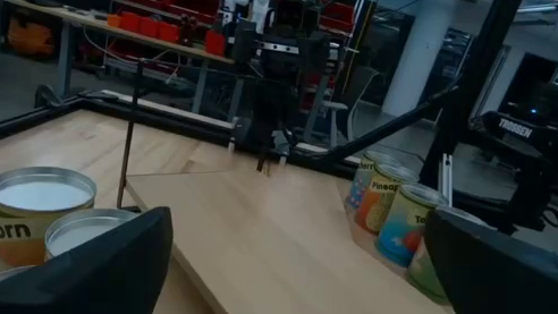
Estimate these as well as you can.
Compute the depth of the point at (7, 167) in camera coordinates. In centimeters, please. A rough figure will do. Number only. 46
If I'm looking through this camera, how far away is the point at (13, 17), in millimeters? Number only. 4339
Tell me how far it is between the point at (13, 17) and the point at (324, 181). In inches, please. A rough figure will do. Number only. 203
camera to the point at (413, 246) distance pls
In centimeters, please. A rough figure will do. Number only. 49
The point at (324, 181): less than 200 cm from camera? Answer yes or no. Yes
